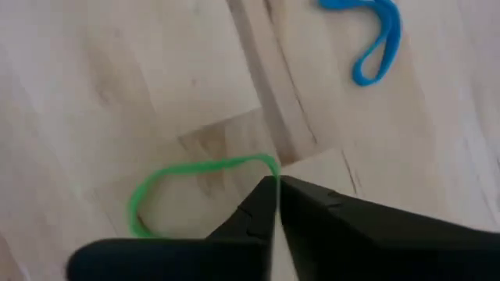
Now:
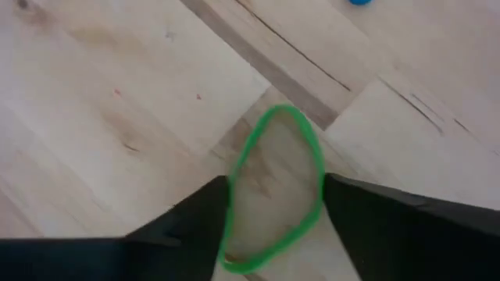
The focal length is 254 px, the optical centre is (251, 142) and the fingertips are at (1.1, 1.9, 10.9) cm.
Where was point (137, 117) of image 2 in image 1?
[124, 73]
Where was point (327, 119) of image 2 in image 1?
[289, 158]
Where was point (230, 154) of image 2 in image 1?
[196, 149]
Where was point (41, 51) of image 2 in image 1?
out of view
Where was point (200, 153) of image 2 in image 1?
[169, 136]
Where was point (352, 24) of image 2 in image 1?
[345, 95]
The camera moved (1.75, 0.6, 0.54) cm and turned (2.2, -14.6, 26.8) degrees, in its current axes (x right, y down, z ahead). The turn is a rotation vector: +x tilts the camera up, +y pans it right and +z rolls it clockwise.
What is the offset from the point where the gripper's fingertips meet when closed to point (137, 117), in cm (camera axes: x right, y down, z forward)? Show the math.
Same point in image 1: (124, 73)
Lens distortion: small
Without the rotation = (124, 73) rotated by (-2.2, 14.6, -26.8) degrees = (183, 133)
Shift in x = 183 - 137 = 46 px
Pixels from centre = 183 - 251 = -68 px
Depth = (focal length * move right - pixels from centre * move ahead) / shift = (254 * 1.75 - (-68) * 0.54) / 46 = (444.5 - (-36.72)) / 46 = 481.22 / 46 = 10.5 cm
Right of the camera = (x - centre x) * depth / focal length = (137 - 251) * 10.5 / 254 = -4.7 cm
Down from the camera = (y - centre y) * depth / focal length = (117 - 142) * 10.5 / 254 = -1.0 cm
From the fingertips = (right, down, depth) - fingertips = (-4.7, -1.0, 10.5) - (1.1, 1.9, 10.9) = (-5.8, -2.9, -0.4) cm
Would closing now pinch that exact spot? no
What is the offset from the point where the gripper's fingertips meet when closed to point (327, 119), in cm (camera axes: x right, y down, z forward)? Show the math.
Same point in image 1: (289, 158)
Lens distortion: small
Without the rotation = (289, 158) rotated by (-2.2, 14.6, -26.8) degrees = (363, 133)
Shift in x = 363 - 327 = 36 px
Pixels from centre = 363 - 251 = 112 px
Depth = (focal length * move right - pixels from centre * move ahead) / shift = (254 * 1.75 - 112 * 0.54) / 36 = (444.5 - 60.48) / 36 = 384.02 / 36 = 10.7 cm
Right of the camera = (x - centre x) * depth / focal length = (327 - 251) * 10.7 / 254 = 3.2 cm
Down from the camera = (y - centre y) * depth / focal length = (119 - 142) * 10.7 / 254 = -1.0 cm
From the fingertips = (right, down, depth) - fingertips = (3.2, -1.0, 10.7) - (1.1, 1.9, 10.9) = (2.1, -2.9, -0.2) cm
Would closing now pinch that exact spot? no
